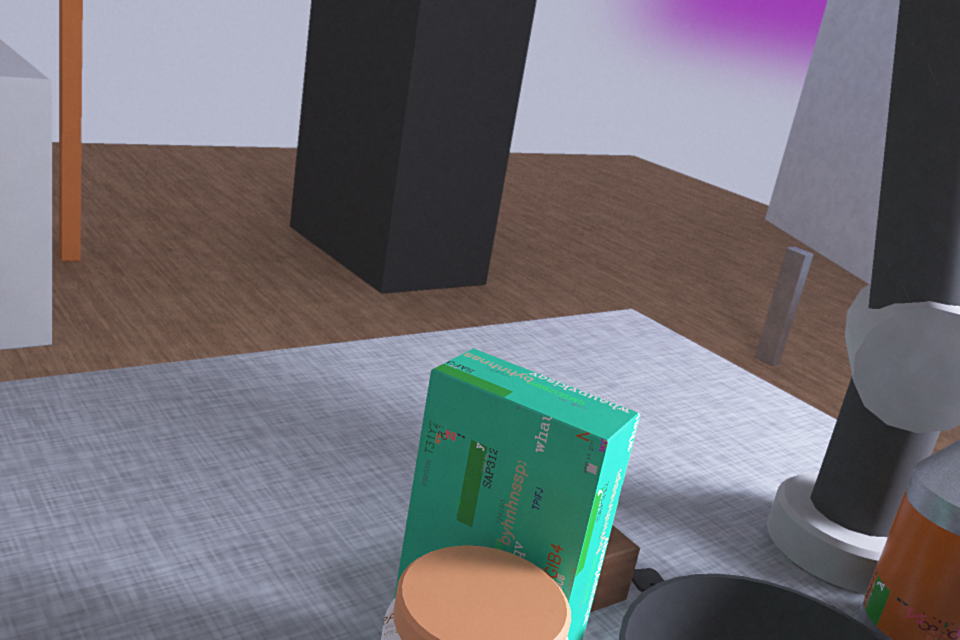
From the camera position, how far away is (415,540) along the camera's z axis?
1.521 ft

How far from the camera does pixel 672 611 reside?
1.666 ft

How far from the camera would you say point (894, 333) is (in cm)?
58.0

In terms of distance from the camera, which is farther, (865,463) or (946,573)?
(865,463)

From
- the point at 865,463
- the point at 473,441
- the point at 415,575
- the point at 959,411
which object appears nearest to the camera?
the point at 415,575

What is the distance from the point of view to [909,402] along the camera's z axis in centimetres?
59.0

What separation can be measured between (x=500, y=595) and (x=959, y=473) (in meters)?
0.30

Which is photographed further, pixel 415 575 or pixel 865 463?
pixel 865 463

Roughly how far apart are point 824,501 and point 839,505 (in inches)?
0.50

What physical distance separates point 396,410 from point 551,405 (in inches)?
14.50

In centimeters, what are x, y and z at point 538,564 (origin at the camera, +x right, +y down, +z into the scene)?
(2.7, 11.2, 42.8)

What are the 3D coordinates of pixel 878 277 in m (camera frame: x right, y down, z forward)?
(0.258, -0.028, 0.603)

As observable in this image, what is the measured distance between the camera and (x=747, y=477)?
0.76 meters

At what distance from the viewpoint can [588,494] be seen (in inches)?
15.98

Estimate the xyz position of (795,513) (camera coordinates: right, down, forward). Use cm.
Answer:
(22.1, 13.5, 65.2)

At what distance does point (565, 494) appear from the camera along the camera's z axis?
0.41 metres

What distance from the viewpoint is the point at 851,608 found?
617 mm

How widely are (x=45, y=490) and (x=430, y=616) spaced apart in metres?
0.33

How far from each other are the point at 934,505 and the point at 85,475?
1.732ft

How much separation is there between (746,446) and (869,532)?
7.27 inches

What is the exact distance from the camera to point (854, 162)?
4.61m

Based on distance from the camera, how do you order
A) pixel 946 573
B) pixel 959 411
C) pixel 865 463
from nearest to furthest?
pixel 946 573, pixel 959 411, pixel 865 463

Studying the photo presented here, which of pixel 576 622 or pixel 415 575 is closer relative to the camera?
pixel 415 575
